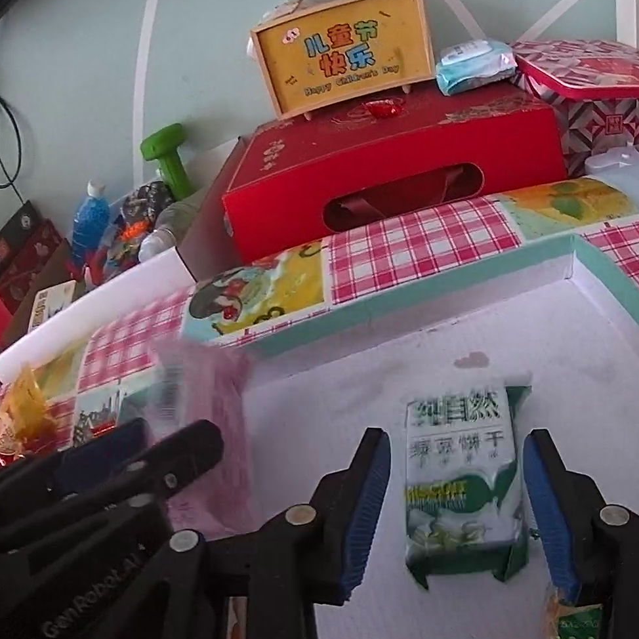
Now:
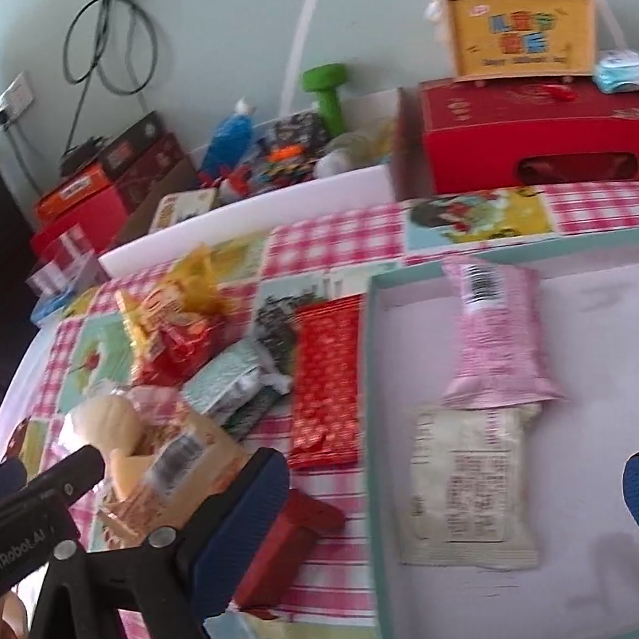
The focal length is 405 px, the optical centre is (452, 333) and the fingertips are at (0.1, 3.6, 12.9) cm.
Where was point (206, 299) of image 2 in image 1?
[33, 422]
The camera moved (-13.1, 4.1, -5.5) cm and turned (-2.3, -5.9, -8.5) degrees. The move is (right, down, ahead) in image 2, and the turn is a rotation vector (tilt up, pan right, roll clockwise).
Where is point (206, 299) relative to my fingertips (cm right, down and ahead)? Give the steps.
Match in image 1: (33, 422)
Lens distortion: too large to triangulate
Depth ≈ 27.3 cm
Right of the camera ≈ -19.2 cm
Down from the camera ≈ -2.7 cm
Offset = (right, down, depth) - fingertips = (-19.2, -2.7, 27.3) - (0.1, 3.6, 12.9) = (-19.3, -6.3, 14.4) cm
Would closing now pinch that exact spot? no
